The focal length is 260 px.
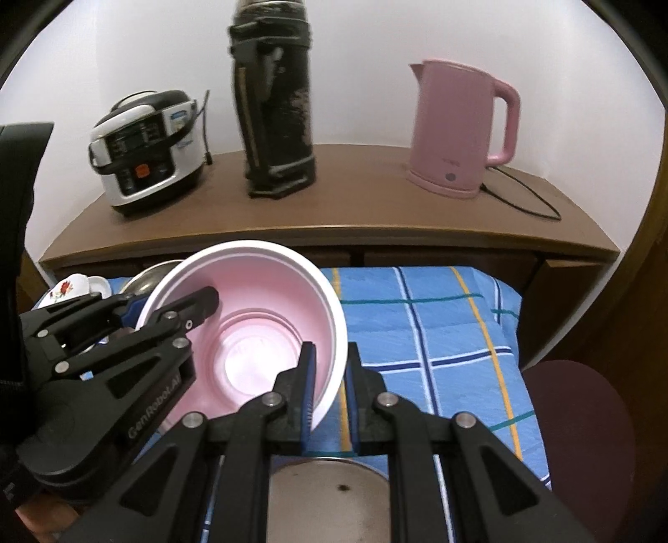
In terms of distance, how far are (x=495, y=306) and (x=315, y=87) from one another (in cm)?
58.7

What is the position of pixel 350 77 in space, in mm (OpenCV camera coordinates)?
(58, -489, 450)

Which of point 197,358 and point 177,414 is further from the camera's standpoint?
point 197,358

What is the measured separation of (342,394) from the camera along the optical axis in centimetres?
20.4

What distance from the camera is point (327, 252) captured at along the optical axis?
0.326 m

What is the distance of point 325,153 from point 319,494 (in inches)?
22.81

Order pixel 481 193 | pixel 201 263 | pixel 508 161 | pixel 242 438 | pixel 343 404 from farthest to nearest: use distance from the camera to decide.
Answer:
pixel 481 193 → pixel 508 161 → pixel 343 404 → pixel 201 263 → pixel 242 438

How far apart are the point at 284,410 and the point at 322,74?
650 mm

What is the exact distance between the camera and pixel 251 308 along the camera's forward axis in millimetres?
162

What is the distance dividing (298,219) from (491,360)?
275 millimetres

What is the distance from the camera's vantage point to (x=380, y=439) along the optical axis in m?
0.065

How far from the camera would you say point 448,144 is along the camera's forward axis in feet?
1.041

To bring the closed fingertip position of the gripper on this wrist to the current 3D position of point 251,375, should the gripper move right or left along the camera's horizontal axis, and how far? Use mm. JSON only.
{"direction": "left", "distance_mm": 50}

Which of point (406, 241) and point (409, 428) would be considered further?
point (406, 241)

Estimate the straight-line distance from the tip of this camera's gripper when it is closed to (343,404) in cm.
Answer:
9.3

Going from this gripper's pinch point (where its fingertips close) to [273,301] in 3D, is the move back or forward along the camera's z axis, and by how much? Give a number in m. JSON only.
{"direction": "forward", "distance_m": 0.030}

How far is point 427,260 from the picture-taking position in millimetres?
331

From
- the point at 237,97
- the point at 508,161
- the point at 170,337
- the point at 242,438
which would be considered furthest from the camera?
the point at 508,161

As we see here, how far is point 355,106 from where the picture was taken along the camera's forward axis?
505 mm

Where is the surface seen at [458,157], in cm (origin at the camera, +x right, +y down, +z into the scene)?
(20.5, -20.0, 32.3)

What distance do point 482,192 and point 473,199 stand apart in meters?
0.056

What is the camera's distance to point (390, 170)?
0.437 meters

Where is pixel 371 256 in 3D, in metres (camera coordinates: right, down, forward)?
(0.059, -0.038, 0.332)

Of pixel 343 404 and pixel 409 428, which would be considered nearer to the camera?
pixel 409 428

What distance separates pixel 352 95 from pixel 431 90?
0.906 ft

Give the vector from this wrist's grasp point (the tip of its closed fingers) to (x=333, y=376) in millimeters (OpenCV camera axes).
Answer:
(2, 0, -29)

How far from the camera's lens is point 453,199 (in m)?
0.359
